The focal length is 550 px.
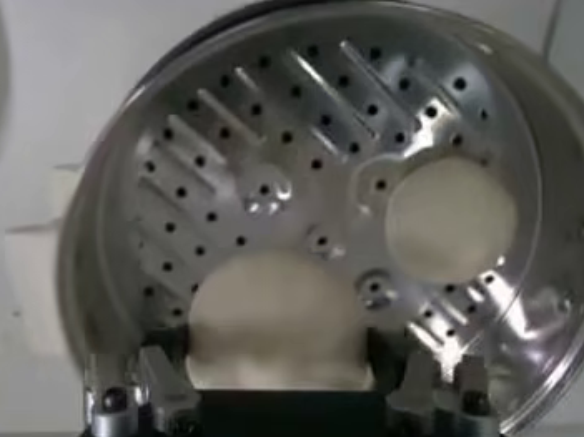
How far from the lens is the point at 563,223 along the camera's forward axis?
0.337 meters

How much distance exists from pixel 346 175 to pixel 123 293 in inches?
6.55

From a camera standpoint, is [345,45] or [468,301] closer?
[345,45]

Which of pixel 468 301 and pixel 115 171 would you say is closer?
pixel 115 171

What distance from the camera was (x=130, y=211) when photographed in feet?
1.105

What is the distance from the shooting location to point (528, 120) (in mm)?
327

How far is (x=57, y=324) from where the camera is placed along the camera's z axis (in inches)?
11.39

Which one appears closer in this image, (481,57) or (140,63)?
(481,57)

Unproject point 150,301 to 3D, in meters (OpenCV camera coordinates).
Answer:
(-0.096, 0.056, 0.364)

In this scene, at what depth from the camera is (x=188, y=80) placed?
1.006 ft

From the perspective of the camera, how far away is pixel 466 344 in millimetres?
396

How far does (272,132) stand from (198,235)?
82 mm

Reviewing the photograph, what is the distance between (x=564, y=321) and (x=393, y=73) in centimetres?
17.8

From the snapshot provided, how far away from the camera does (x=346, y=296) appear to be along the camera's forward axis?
23.1 centimetres

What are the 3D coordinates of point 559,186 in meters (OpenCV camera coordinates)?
(0.157, -0.019, 0.332)

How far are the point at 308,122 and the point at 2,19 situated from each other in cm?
27.1

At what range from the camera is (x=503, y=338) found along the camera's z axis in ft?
1.228

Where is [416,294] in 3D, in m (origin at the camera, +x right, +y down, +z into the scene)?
(0.084, 0.052, 0.381)

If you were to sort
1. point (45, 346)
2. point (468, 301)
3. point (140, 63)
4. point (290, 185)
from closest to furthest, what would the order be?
1. point (45, 346)
2. point (290, 185)
3. point (468, 301)
4. point (140, 63)

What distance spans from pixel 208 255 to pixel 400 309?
13.8 centimetres

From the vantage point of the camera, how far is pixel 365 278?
0.374 m

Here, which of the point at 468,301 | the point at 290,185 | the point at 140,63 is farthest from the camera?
the point at 140,63

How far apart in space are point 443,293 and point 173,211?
19.1 centimetres
